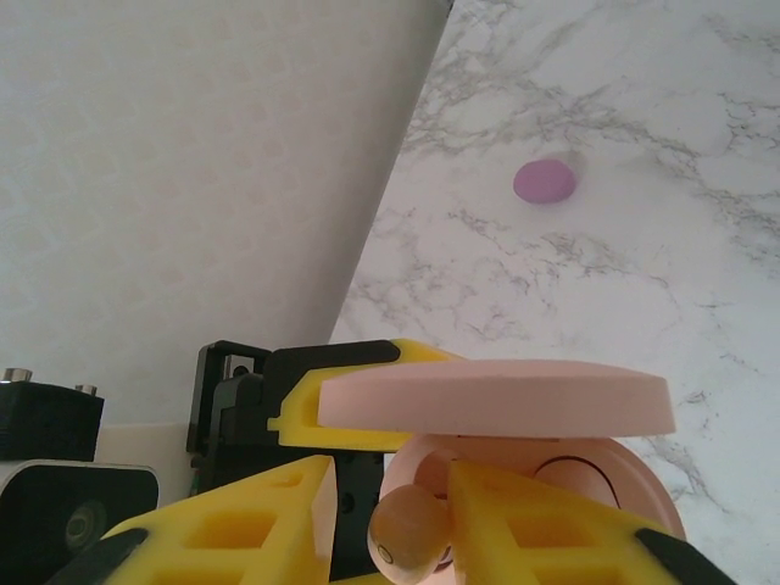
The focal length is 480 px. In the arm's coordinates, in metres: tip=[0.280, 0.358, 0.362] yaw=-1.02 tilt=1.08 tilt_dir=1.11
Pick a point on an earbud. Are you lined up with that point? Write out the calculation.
Earbud: pixel (410, 521)
Where the gripper would land if lowered straight down: (407, 479)
Error right in the picture ≈ 0.004 m
Error up in the picture ≈ -0.007 m
Picture right, in the arm's axes = (cos(yaw), sin(yaw)) = (cos(-1.02), sin(-1.02)) = (0.523, -0.852)
Picture up, in the arm's axes = (-sin(yaw), cos(yaw)) = (0.852, 0.523)
Move = error right × picture right + error up × picture up = 0.004 × (0.523, -0.852) + (-0.007) × (0.852, 0.523) = (-0.004, -0.007) m
Goal = tip + move = (0.280, 0.358) + (-0.004, -0.007) = (0.276, 0.351) m
Distance to move = √((-0.004)² + (-0.007)²) = 0.008 m
Lined up (within 0.02 m)? 0.008 < 0.02, so yes
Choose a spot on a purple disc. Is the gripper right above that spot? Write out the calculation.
Purple disc: pixel (542, 182)
Where the gripper would land if lowered straight down: (407, 479)
Error right in the picture ≈ -0.107 m (measured in the arm's xy plane; from this camera angle, the point appears right of the landing spot)
Error up in the picture ≈ 0.283 m
Picture right, in the arm's axes = (cos(yaw), sin(yaw)) = (cos(-1.02), sin(-1.02)) = (0.523, -0.852)
Picture up, in the arm's axes = (-sin(yaw), cos(yaw)) = (0.852, 0.523)
Move = error right × picture right + error up × picture up = -0.107 × (0.523, -0.852) + 0.283 × (0.852, 0.523) = (0.185, 0.239) m
Goal = tip + move = (0.280, 0.358) + (0.185, 0.239) = (0.465, 0.597) m
Distance to move = √(0.185² + 0.239²) = 0.302 m
Lined up (within 0.02 m)? 0.302 ≥ 0.02, so no
